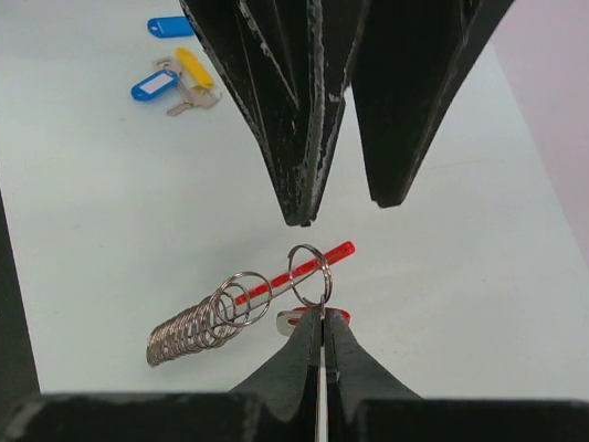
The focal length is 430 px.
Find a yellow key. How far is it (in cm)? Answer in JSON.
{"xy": [202, 77], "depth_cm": 41.9}
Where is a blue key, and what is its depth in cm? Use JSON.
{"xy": [150, 87], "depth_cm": 39.0}
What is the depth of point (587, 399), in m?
0.54
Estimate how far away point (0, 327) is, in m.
0.30
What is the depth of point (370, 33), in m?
0.13
